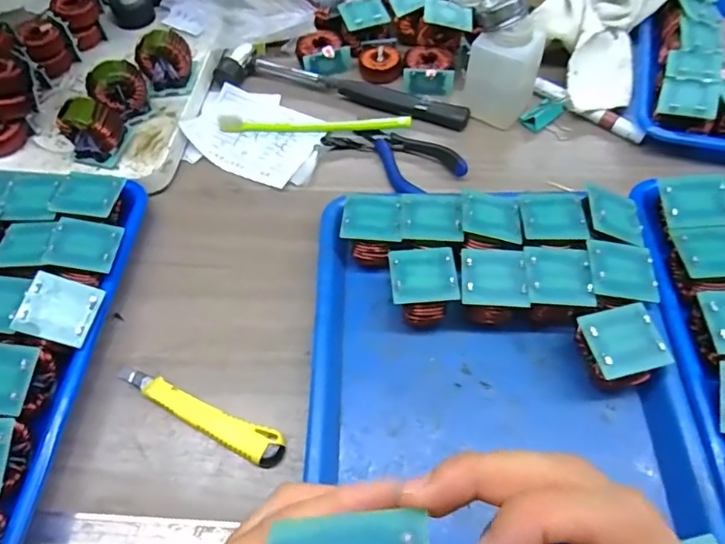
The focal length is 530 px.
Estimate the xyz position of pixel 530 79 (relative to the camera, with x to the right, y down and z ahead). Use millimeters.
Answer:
(158, -182, 499)

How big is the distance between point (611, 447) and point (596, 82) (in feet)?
1.173

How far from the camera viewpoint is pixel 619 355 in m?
0.342

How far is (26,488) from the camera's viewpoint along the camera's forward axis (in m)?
0.332

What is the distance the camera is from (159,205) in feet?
1.605

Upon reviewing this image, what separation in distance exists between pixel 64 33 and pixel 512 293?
50.5 centimetres

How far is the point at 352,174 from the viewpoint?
0.507 metres

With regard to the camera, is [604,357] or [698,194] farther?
[698,194]

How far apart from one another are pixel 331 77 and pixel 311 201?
17.2cm

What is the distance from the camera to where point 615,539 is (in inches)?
4.29

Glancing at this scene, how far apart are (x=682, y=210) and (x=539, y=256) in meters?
0.124

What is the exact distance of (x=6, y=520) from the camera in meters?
0.325

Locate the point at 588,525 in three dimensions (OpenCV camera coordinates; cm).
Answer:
(4.8, 5.4, 11.2)

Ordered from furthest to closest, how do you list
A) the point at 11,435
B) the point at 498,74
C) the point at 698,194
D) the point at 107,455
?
the point at 498,74 > the point at 698,194 > the point at 107,455 > the point at 11,435

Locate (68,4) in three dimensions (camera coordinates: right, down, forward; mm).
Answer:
(-305, -276, 546)

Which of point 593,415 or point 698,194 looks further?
point 698,194

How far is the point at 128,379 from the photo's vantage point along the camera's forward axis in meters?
0.391

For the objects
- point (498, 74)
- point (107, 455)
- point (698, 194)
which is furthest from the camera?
point (498, 74)

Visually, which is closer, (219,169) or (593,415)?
(593,415)

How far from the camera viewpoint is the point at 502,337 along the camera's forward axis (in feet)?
1.339

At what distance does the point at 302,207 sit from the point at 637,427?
31.8 centimetres

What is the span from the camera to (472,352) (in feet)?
1.321

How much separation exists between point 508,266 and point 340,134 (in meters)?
0.234
